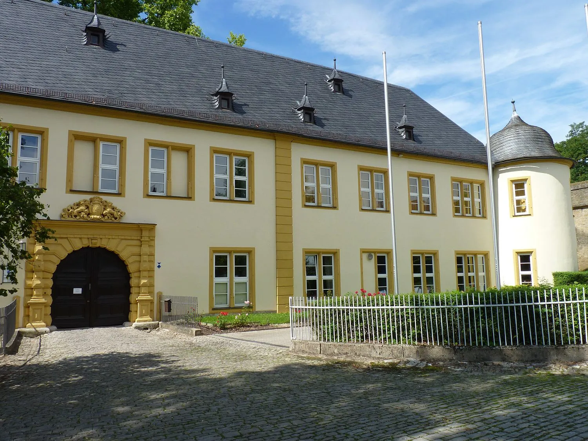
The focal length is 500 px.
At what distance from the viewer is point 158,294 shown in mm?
15602

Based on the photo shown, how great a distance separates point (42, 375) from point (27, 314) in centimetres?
649

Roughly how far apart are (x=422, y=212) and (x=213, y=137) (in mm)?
9954

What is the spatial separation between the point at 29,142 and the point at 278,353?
9941mm

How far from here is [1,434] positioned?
5090mm

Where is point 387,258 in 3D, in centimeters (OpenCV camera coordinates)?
(385, 156, 2089)

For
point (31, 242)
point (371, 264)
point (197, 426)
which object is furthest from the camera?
point (371, 264)

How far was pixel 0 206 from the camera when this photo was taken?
24.3ft

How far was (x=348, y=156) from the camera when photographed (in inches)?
802

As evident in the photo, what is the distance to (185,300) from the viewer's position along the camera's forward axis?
51.0 ft

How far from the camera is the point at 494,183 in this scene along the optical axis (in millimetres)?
24297

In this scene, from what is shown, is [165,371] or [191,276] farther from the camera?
[191,276]

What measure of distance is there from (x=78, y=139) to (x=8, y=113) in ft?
6.48

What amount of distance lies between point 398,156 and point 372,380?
15550mm

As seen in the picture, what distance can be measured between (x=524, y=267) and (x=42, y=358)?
20.2m

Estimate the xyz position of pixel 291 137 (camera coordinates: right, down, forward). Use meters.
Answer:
(-0.08, -3.11, 18.91)

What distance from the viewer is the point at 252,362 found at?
8.91 metres

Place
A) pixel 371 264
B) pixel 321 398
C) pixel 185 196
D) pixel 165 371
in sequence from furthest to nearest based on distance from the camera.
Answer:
pixel 371 264, pixel 185 196, pixel 165 371, pixel 321 398

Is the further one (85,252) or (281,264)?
(281,264)

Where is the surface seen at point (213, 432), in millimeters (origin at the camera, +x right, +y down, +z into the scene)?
(-792, 2080, 4941)

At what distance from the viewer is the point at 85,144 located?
50.8 feet

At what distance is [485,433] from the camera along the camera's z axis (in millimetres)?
4746

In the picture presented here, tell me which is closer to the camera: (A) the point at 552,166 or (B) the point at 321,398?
(B) the point at 321,398
